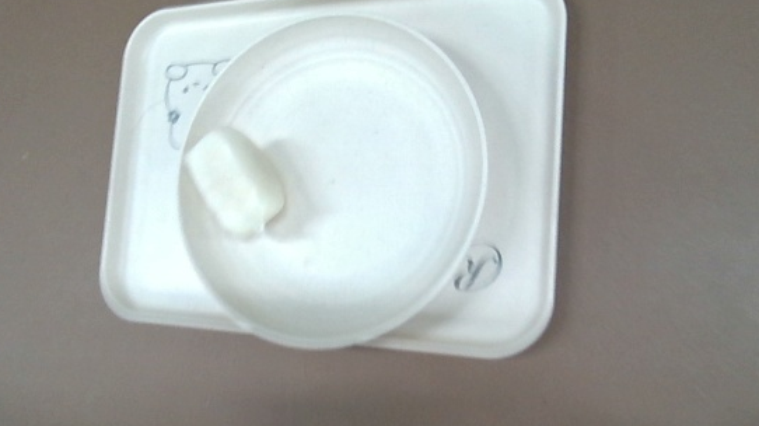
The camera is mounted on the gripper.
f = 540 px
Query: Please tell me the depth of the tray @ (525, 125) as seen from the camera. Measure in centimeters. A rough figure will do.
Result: Estimated at 30 cm.
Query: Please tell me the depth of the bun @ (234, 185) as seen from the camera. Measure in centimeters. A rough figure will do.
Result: Estimated at 30 cm.
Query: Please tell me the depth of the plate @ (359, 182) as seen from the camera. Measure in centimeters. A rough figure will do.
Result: Estimated at 33 cm.
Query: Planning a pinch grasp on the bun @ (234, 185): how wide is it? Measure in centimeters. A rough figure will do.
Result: My estimate is 4 cm.
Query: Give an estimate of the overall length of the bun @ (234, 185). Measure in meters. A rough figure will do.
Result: 0.06 m.
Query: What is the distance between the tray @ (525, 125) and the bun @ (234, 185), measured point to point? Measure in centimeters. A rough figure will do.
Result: Close to 17 cm.
